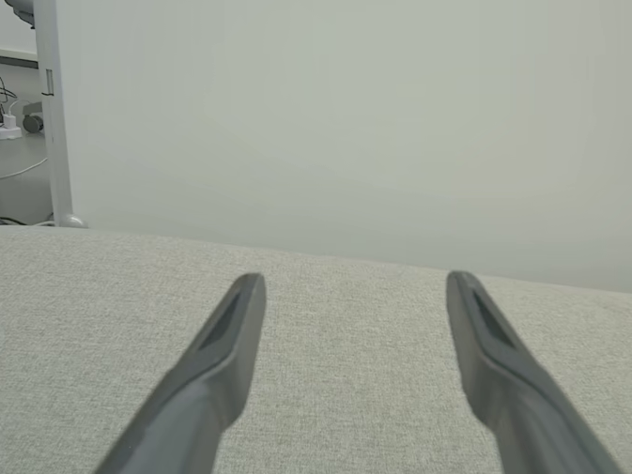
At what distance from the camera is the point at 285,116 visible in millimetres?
646

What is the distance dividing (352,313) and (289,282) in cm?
6.9

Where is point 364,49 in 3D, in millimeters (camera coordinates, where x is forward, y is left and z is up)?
(602, -64, 244)

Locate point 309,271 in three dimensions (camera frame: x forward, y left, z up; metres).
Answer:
(0.439, 0.006, -0.033)

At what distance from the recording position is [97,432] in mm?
245

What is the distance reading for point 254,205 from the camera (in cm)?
70.9

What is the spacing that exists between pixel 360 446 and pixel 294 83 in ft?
1.626

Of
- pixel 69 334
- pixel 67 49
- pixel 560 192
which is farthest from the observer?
pixel 560 192

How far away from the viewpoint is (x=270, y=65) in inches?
24.24

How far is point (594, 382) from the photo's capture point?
1.098 ft

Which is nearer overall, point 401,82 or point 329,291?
point 329,291

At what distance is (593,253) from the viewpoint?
736mm

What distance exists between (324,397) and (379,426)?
0.127 ft

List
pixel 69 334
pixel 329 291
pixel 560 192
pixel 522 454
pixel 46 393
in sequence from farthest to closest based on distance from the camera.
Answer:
pixel 560 192 > pixel 329 291 > pixel 69 334 > pixel 46 393 > pixel 522 454

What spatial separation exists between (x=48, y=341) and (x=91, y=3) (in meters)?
0.472

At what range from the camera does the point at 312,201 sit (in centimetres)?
70.4

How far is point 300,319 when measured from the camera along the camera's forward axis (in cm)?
35.7

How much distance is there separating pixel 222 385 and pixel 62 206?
0.746 meters

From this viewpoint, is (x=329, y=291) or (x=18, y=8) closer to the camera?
(x=329, y=291)

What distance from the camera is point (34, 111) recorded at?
6.102 ft

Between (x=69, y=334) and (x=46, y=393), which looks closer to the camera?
(x=46, y=393)

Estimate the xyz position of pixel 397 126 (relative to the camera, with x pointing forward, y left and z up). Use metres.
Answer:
(0.648, -0.115, 0.157)

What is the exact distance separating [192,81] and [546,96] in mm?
481
